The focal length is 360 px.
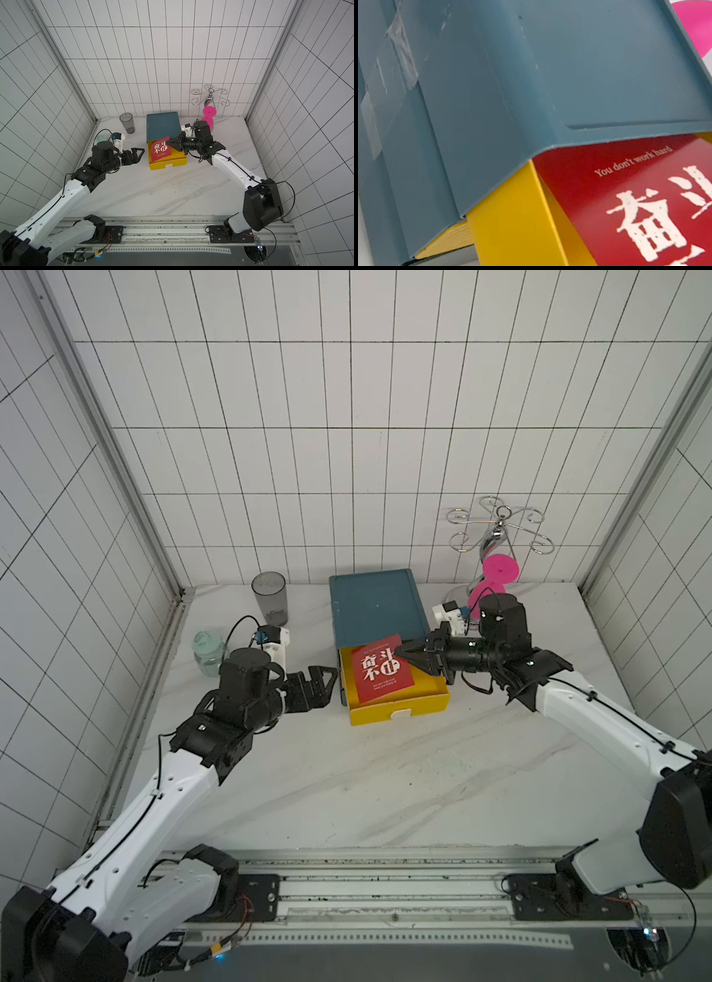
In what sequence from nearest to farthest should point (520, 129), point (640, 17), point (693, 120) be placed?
point (520, 129)
point (693, 120)
point (640, 17)

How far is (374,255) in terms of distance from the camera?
261mm

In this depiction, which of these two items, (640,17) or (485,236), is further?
(640,17)

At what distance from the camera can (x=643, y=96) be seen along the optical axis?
20.2 cm

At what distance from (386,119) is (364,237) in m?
0.11

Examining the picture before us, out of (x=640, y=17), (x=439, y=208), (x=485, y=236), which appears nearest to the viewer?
(x=485, y=236)

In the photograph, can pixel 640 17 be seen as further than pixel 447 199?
Yes

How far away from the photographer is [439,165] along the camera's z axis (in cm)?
18.1

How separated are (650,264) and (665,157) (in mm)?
56

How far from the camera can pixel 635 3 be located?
0.849 feet

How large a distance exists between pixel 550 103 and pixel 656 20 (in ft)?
0.53

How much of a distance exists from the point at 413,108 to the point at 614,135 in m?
0.11

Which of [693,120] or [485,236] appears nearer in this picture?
[485,236]

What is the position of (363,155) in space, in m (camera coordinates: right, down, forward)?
(-0.134, 0.016, 0.263)

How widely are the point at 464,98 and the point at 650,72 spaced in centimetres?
11.5

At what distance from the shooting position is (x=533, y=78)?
0.14m

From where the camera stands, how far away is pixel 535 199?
0.450ft

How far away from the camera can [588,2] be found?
0.21 m

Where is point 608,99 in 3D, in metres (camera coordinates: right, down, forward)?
(0.033, -0.014, 0.178)

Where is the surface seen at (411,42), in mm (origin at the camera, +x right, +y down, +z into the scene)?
(-68, -46, 194)

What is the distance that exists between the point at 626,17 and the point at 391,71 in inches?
5.77

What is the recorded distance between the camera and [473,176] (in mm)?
158

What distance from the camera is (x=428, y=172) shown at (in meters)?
0.19
